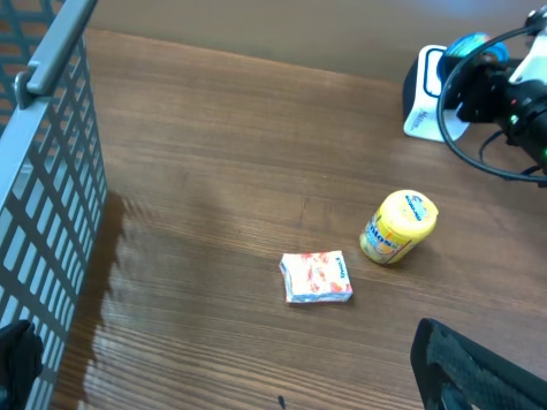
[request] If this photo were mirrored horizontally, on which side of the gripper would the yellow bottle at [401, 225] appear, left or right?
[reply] Left.
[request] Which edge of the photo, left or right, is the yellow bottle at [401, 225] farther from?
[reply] Left.
